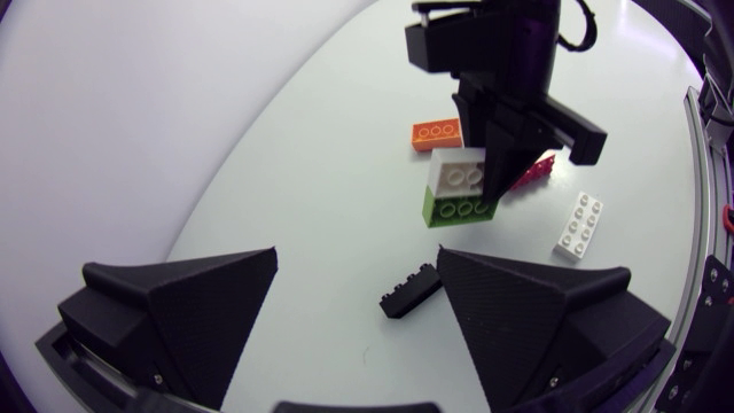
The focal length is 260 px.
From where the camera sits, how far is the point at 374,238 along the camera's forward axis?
303 millimetres

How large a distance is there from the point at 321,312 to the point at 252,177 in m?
0.312

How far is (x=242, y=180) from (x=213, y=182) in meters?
0.133

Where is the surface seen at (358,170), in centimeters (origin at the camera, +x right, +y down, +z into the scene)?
(0.5, -2.3, 36.6)

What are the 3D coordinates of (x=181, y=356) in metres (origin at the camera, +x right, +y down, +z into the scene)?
(-0.043, 0.042, 0.044)

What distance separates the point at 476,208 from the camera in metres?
0.197

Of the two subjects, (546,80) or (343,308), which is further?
(343,308)

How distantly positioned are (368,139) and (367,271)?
0.195 meters

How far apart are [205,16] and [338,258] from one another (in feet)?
1.934

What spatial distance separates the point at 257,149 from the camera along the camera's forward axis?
1.759 ft

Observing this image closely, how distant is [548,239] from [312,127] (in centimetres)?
41.4

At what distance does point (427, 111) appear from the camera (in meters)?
0.358

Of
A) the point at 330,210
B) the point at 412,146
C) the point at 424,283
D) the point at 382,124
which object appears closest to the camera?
the point at 424,283

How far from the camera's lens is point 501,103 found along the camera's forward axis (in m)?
0.138

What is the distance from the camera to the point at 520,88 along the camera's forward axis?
12.4 cm

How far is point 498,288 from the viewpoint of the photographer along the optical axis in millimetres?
64

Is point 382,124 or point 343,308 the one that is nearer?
point 343,308

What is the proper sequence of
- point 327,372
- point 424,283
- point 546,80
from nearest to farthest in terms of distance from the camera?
point 546,80 < point 424,283 < point 327,372

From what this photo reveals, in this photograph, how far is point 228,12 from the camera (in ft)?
1.525

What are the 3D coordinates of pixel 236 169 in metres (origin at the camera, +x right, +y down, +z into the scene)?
(-0.264, -0.039, 0.543)

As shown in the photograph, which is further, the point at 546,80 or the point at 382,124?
the point at 382,124

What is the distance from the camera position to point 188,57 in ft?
1.473

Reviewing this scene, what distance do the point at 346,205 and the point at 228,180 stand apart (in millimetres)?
336
